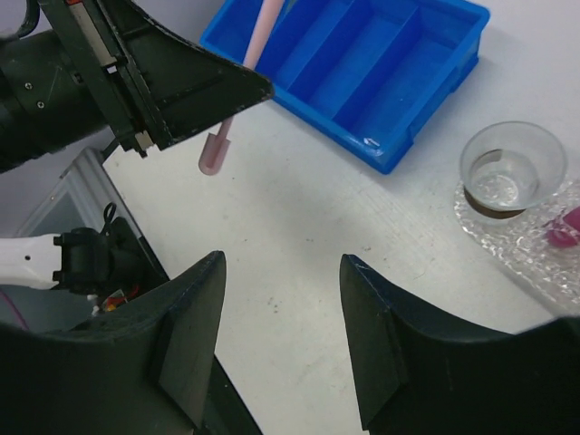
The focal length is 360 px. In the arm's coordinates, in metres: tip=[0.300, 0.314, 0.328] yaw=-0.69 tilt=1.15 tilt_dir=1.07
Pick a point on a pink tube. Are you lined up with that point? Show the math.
Pink tube: pixel (216, 147)
Where the gripper would land if it went straight down: (388, 289)
Error right in the image ≈ -0.070 m
Error up in the image ≈ 0.085 m
Image right, in the arm's axes = (cos(yaw), sin(yaw)) = (cos(-0.69), sin(-0.69)) = (0.771, -0.637)
Image up, in the arm's axes = (-sin(yaw), cos(yaw)) = (0.637, 0.771)
Move = error right · image right + error up · image up = -0.070 · (0.771, -0.637) + 0.085 · (0.637, 0.771) = (0.000, 0.110) m
Goal = tip + move = (0.300, 0.314) + (0.000, 0.110) = (0.300, 0.424) m
Distance to move = √(0.000² + 0.110²) = 0.110 m
Lined up (within 0.02 m)? 0.110 ≥ 0.02, so no
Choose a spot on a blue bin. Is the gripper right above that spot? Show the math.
Blue bin: pixel (359, 85)
Where the gripper would land if it went straight down: (388, 289)
Error right in the image ≈ -0.011 m
Error up in the image ≈ 0.249 m
Image right, in the arm's axes = (cos(yaw), sin(yaw)) = (cos(-0.69), sin(-0.69)) = (0.771, -0.637)
Image up, in the arm's axes = (-sin(yaw), cos(yaw)) = (0.637, 0.771)
Move = error right · image right + error up · image up = -0.011 · (0.771, -0.637) + 0.249 · (0.637, 0.771) = (0.150, 0.199) m
Goal = tip + move = (0.300, 0.314) + (0.150, 0.199) = (0.450, 0.513) m
Distance to move = √(0.150² + 0.199²) = 0.249 m
Lined up (within 0.02 m)? 0.249 ≥ 0.02, so no
